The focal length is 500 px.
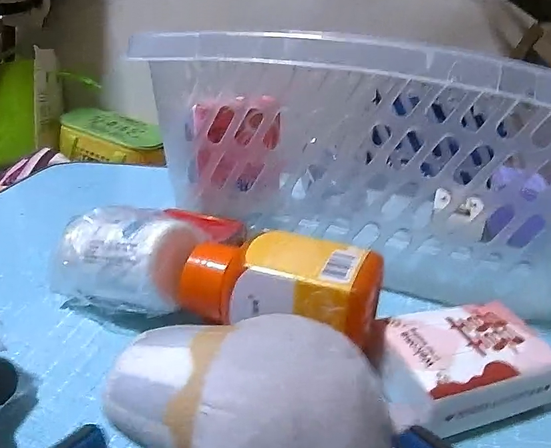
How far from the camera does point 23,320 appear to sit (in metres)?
0.225

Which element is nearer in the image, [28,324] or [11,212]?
[28,324]

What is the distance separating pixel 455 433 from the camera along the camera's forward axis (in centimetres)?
16.8

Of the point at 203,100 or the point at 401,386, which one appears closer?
the point at 401,386

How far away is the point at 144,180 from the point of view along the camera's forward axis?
41.9cm

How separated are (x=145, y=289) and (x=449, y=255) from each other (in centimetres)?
14.7

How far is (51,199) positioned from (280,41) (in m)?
0.254

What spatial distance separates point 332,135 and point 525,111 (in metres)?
0.091

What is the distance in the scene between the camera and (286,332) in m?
0.120

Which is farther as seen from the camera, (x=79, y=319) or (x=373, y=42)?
(x=79, y=319)

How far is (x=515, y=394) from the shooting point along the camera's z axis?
16.6cm

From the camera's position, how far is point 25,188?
41.0cm

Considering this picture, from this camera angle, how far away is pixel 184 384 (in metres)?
0.111

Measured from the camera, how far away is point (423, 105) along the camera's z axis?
210 millimetres

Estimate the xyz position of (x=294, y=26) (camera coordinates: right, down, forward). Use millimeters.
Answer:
(42, -421, 1000)

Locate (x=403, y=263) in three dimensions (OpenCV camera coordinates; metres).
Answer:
(0.066, 0.019, 0.253)

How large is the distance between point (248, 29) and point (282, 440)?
1.047 meters

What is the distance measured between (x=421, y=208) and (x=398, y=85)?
63 millimetres

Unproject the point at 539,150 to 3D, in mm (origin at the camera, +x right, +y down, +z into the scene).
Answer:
(116, -37, 198)

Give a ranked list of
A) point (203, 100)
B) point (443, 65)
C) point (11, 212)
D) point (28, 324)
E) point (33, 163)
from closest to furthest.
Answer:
point (443, 65) → point (28, 324) → point (203, 100) → point (11, 212) → point (33, 163)

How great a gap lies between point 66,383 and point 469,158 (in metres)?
0.201

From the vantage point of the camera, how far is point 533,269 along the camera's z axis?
0.740ft

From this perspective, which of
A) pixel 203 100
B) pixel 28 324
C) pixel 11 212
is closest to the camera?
pixel 28 324
